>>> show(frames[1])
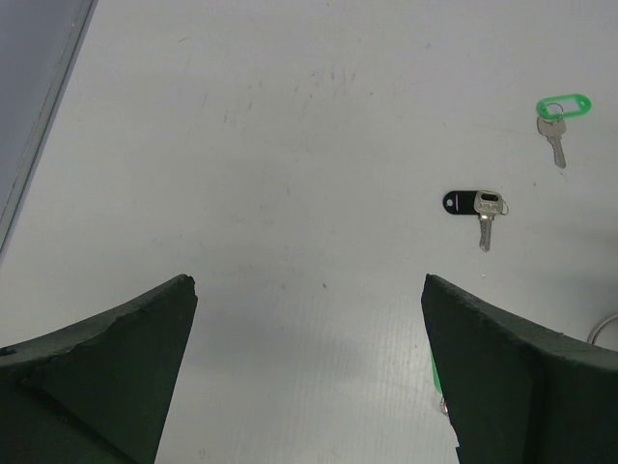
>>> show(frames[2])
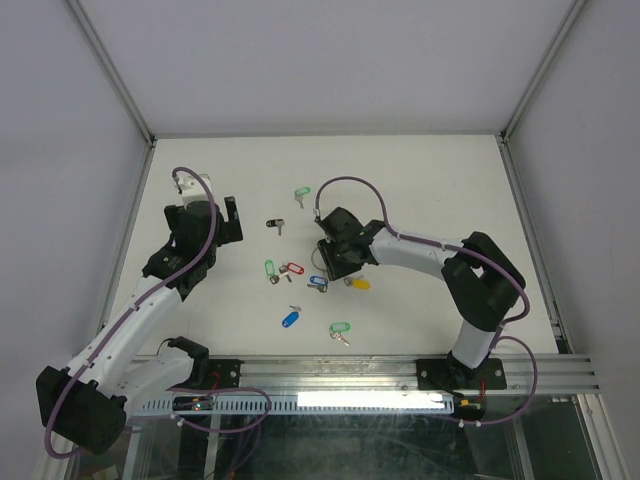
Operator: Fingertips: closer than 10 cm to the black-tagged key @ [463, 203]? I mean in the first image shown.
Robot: no
